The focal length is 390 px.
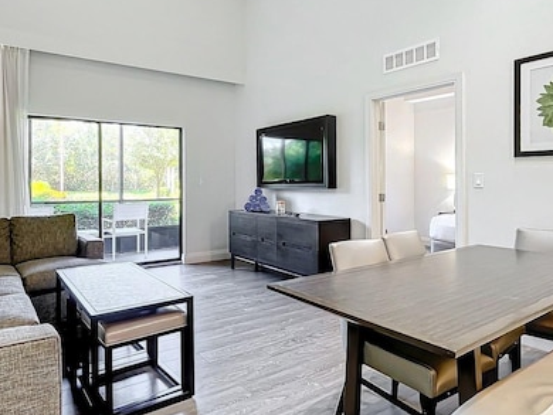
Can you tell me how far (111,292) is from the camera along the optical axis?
2.19 metres

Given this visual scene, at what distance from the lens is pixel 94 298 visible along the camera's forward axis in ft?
6.86

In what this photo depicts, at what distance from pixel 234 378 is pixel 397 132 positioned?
5.67 metres

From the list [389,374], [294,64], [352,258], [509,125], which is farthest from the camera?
[294,64]

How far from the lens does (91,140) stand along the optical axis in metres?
4.86

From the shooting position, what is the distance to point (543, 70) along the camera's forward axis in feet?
10.2

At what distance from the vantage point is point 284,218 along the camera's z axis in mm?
4758

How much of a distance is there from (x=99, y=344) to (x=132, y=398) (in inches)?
16.4

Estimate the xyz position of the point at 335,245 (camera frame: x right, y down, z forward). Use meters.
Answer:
(0.29, 0.19, 2.14)

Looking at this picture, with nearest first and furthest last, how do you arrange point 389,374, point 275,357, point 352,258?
point 389,374
point 352,258
point 275,357

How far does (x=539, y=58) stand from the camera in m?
3.13

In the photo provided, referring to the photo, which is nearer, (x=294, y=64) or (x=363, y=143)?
(x=363, y=143)

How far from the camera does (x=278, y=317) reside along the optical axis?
11.6 feet

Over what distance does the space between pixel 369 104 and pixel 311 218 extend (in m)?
1.42

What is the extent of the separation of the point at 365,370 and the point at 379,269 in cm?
100

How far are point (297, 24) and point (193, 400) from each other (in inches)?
183

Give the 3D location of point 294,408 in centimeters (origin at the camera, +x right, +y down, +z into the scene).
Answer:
(7, 106, 217)

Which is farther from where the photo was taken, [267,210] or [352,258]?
[267,210]

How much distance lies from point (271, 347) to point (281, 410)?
2.52 ft

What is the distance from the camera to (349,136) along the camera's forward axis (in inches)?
180

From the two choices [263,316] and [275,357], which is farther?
[263,316]

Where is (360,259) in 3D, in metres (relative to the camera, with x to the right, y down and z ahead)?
(0.44, 0.28, 2.22)

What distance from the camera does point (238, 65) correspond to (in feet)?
19.5
